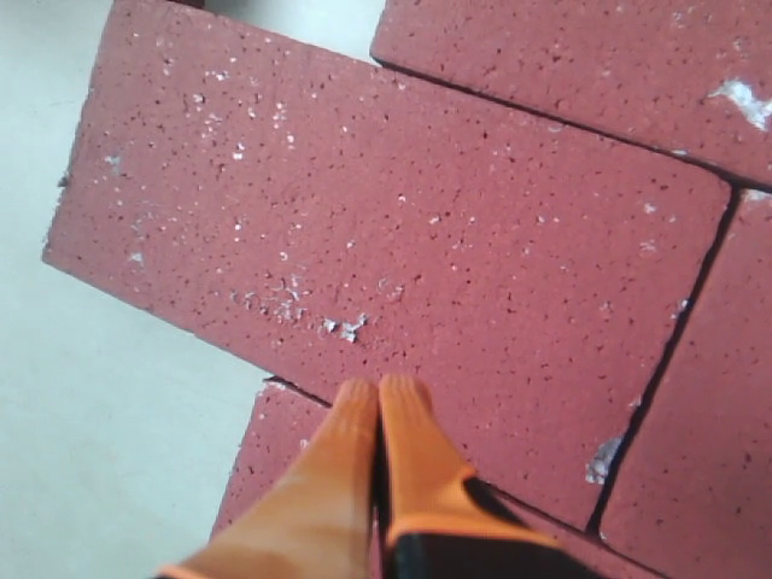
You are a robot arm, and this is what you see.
[request] Fingertips to the red brick seen at (690, 507), what's the distance? Use a full sentence.
[reply] The gap from the gripper tips to the red brick seen at (690, 507) is around 4.6 inches.
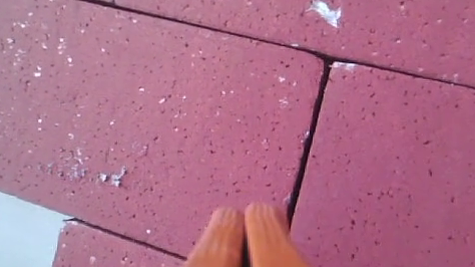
[request] Fingertips to the red brick seen at (434, 205), what's the distance? Use a full sentence.
[reply] The gap from the gripper tips to the red brick seen at (434, 205) is around 5.4 inches.
